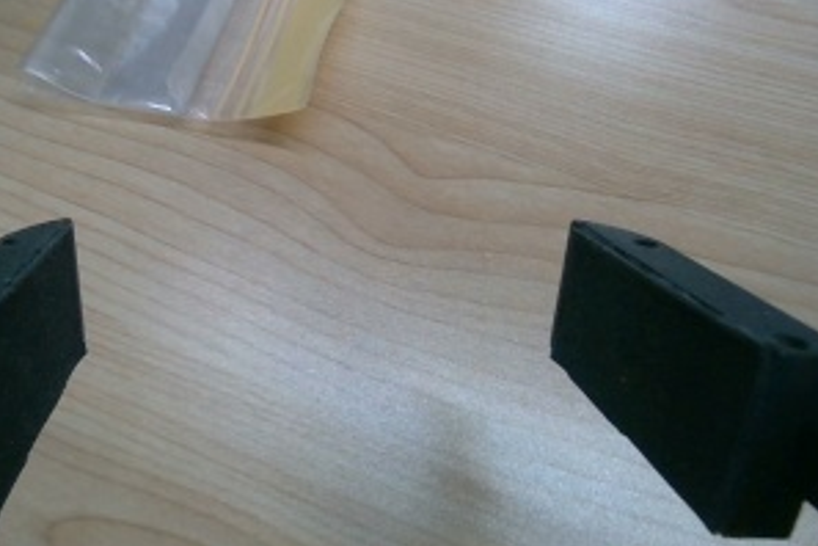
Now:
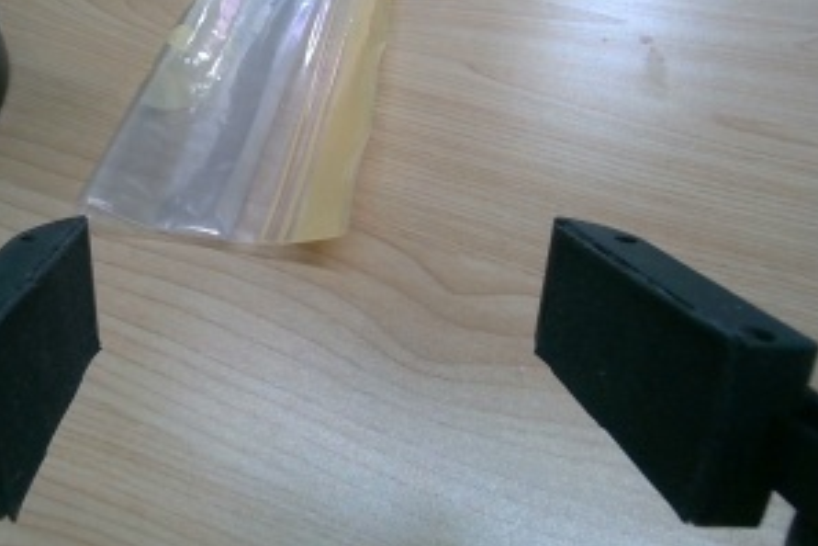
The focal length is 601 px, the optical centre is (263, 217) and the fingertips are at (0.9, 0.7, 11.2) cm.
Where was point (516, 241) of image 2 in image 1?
[492, 122]
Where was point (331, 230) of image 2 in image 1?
[290, 106]
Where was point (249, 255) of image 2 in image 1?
[202, 133]
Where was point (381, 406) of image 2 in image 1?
[333, 290]
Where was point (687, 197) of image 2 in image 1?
[685, 81]
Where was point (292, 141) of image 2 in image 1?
[257, 16]
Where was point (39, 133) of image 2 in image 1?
out of view
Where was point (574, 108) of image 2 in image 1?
out of view
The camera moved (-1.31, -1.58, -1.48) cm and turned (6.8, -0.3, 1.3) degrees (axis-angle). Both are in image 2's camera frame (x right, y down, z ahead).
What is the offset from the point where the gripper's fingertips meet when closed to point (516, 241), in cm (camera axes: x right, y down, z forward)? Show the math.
In image 1: (492, 122)
Lens distortion: small
Corrected for the turn = (492, 122) rotated by (-6.8, 0.3, -1.3) degrees = (491, 189)
Disparity in y = 189 - 241 = -52 px
Pixels from centre = 189 - 217 = -28 px
Depth = (focal length * move down - pixels from centre * move ahead) / disparity = (601 * (-1.58) - (-28) * (-1.48)) / (-52) = (-949.58 - 41.44) / (-52) = -991.02 / (-52) = 19.1 cm
Right of the camera = (x - centre x) * depth / focal length = (516 - 263) * 19.1 / 601 = 8.0 cm
Down from the camera = (y - centre y) * depth / focal length = (241 - 217) * 19.1 / 601 = 0.8 cm
Offset = (right, down, depth) - fingertips = (8.0, 0.8, 19.1) - (0.9, 0.7, 11.2) = (7.1, 0.1, 7.9) cm
Between the fingers? no
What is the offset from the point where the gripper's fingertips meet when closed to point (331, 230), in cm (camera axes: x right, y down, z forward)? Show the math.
In image 1: (290, 106)
Lens distortion: small
Corrected for the turn = (290, 106) rotated by (-6.8, 0.3, -1.3) degrees = (291, 178)
Disparity in y = 178 - 230 = -52 px
Pixels from centre = 178 - 217 = -39 px
Depth = (focal length * move down - pixels from centre * move ahead) / disparity = (601 * (-1.58) - (-39) * (-1.48)) / (-52) = (-949.58 - 57.72) / (-52) = -1007.3 / (-52) = 19.4 cm
Right of the camera = (x - centre x) * depth / focal length = (331 - 263) * 19.4 / 601 = 2.2 cm
Down from the camera = (y - centre y) * depth / focal length = (230 - 217) * 19.4 / 601 = 0.4 cm
Offset = (right, down, depth) - fingertips = (2.2, 0.4, 19.4) - (0.9, 0.7, 11.2) = (1.3, -0.3, 8.2) cm
Between the fingers? no
